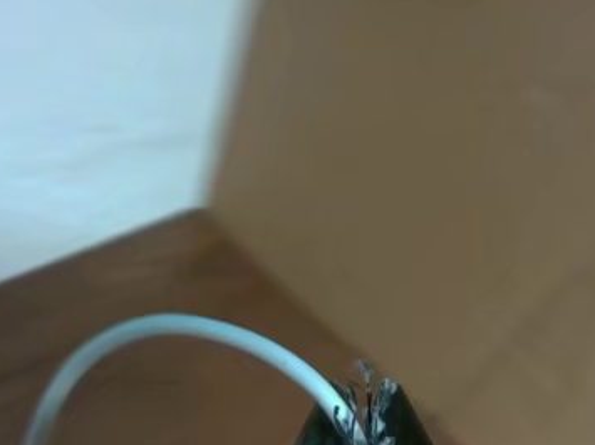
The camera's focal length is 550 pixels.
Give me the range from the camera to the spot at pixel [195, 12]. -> Roughly 54.3 centimeters.
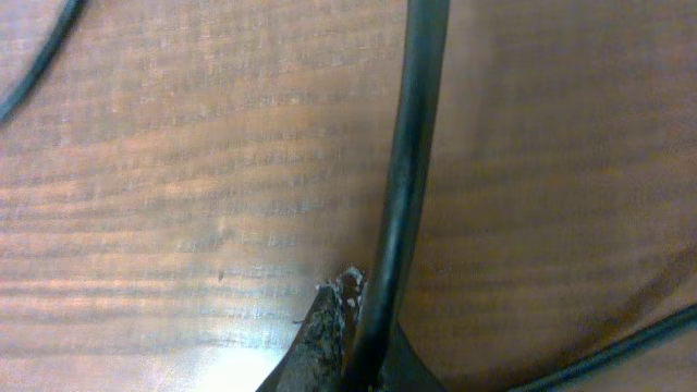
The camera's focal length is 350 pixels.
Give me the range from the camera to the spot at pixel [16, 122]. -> Roughly 12.6 centimeters.
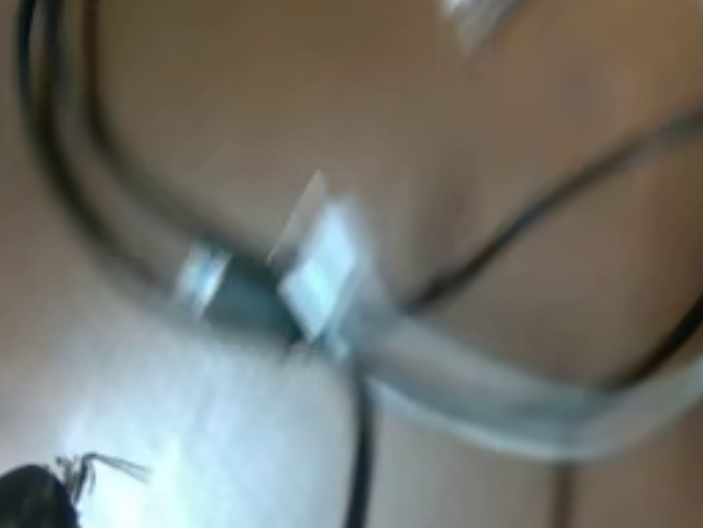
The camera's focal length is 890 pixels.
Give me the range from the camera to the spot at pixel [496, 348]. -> Roughly 25.0 centimeters.
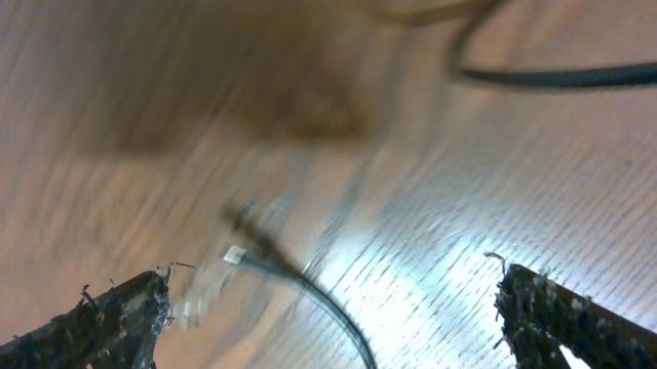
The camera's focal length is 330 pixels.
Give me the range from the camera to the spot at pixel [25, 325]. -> Roughly 16.5 centimeters.
